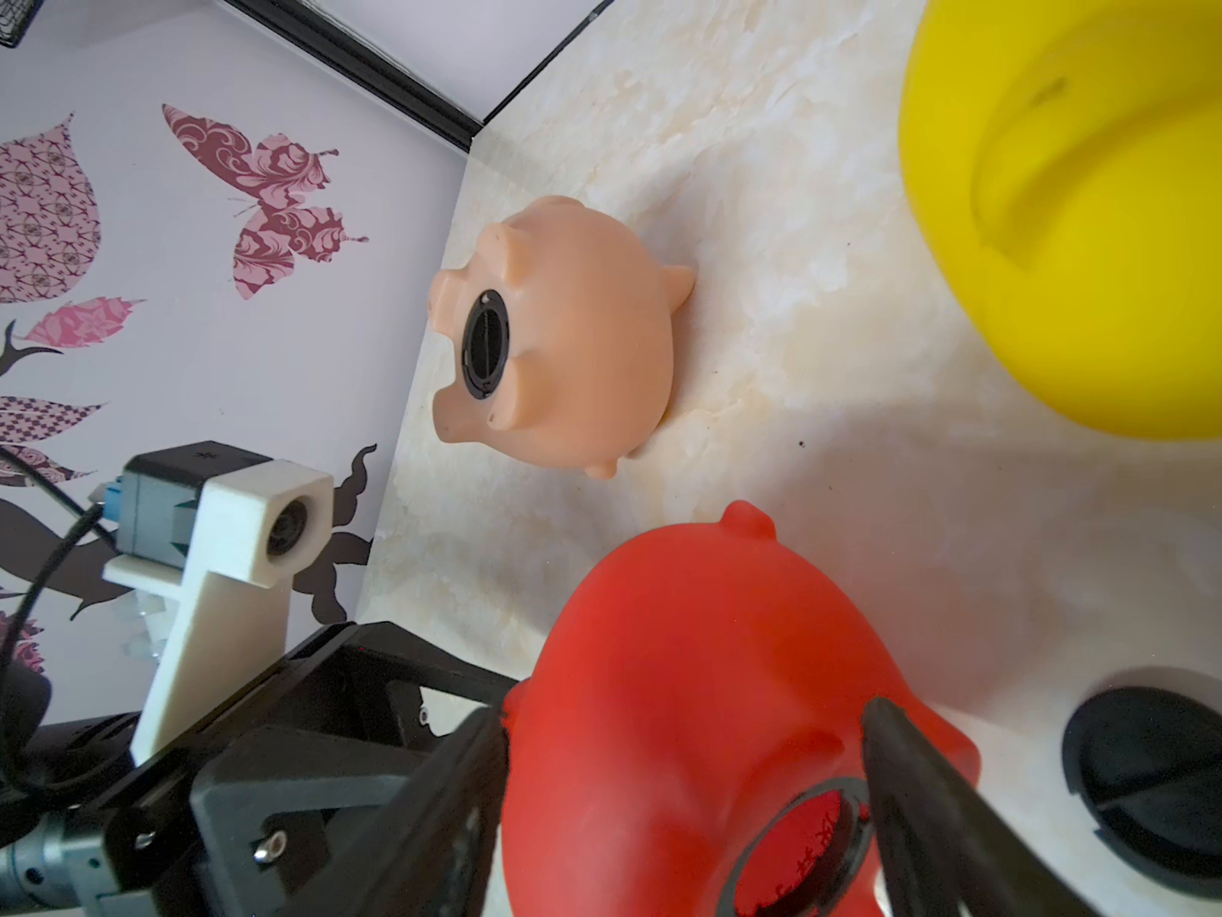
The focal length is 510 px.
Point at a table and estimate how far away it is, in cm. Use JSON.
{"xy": [759, 199], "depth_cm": 25.8}
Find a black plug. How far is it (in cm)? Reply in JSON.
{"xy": [1175, 782], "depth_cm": 11.4}
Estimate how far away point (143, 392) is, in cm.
49.8
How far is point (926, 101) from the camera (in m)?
0.10
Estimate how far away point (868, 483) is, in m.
0.19
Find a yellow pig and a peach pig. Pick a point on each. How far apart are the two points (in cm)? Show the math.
Yellow pig: pixel (1156, 199), depth ≈ 7.0 cm
Peach pig: pixel (578, 341), depth ≈ 20.5 cm
Difference in the image plane ≈ 10.6 cm
Depth difference = 20.5 - 7.0 = 13.5 cm
Distance = √(difference in the image plane² + depth difference²) = √(10.6² + 13.5²) = 17.2 cm
